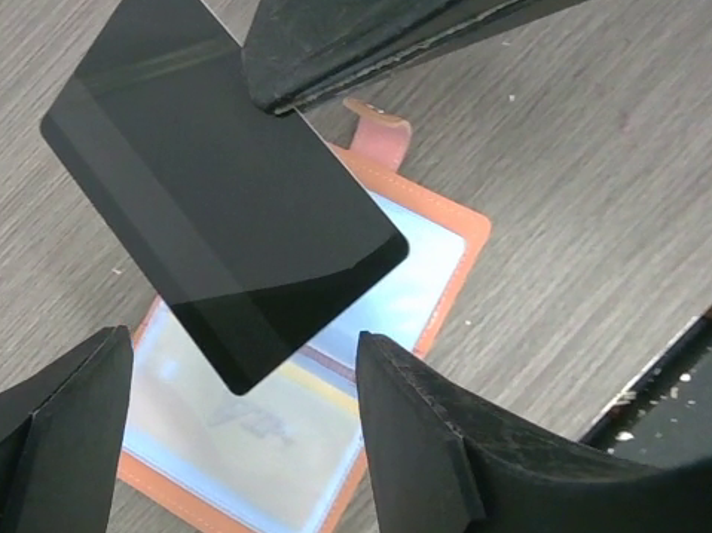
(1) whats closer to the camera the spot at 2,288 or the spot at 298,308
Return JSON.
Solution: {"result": "spot at 298,308"}
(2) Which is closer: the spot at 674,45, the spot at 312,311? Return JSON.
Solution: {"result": "spot at 312,311"}
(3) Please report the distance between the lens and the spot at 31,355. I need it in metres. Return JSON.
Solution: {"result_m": 0.252}
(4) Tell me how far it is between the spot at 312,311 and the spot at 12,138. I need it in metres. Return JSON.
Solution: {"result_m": 0.208}
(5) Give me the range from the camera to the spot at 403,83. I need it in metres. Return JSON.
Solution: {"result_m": 0.273}
